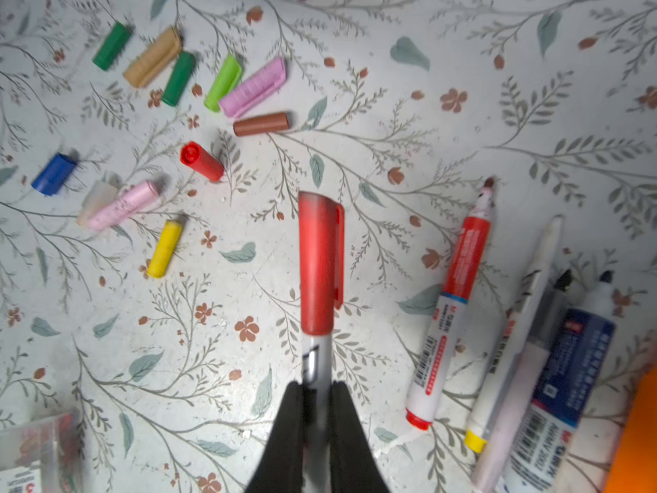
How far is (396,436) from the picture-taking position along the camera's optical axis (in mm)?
168

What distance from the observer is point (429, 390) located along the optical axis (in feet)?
0.51

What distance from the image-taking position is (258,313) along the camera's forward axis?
19.0 cm

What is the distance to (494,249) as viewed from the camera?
0.562 feet

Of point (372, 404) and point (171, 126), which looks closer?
point (372, 404)

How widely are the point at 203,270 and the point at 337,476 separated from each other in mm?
169

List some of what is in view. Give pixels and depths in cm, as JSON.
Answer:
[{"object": "pen", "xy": [317, 362], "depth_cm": 8.5}, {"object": "short red cap", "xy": [201, 161], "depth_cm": 18.1}, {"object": "floral table", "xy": [408, 141], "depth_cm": 18.7}]

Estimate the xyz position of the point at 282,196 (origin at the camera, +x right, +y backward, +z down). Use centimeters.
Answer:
(-3.4, -19.8, -3.4)

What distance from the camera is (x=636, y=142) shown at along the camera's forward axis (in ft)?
0.54

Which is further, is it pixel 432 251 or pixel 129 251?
pixel 129 251

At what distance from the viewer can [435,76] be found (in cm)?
18.9

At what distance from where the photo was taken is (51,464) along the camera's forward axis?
18.0 cm

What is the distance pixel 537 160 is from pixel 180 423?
0.28 m

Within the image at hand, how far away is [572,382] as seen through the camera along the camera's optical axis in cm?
14.1

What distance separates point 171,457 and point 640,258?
1.013 feet

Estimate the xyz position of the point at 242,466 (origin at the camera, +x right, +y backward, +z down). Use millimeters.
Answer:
(-56, -179, 133)

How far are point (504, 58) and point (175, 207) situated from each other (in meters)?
0.25

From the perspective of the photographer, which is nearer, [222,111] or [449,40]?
[449,40]
